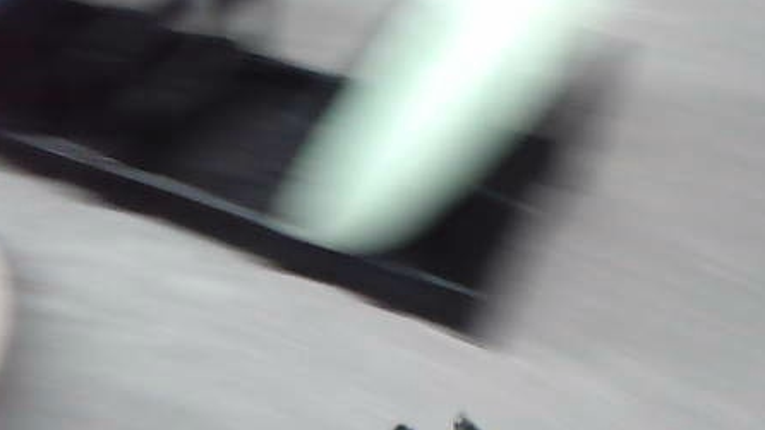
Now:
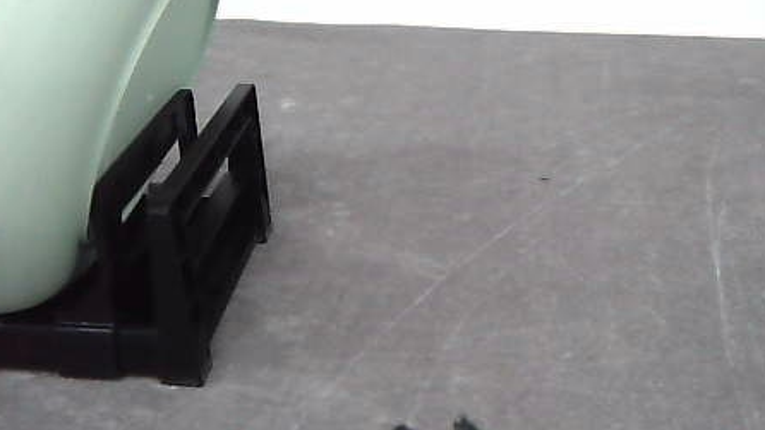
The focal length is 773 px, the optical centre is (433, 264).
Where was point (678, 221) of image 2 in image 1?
out of view
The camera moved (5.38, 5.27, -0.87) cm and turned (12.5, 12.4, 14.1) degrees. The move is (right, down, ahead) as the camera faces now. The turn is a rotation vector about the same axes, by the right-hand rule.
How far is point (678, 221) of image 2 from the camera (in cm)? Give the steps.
Same point in image 1: out of view, so can't triangulate
Depth ≈ 41.9 cm
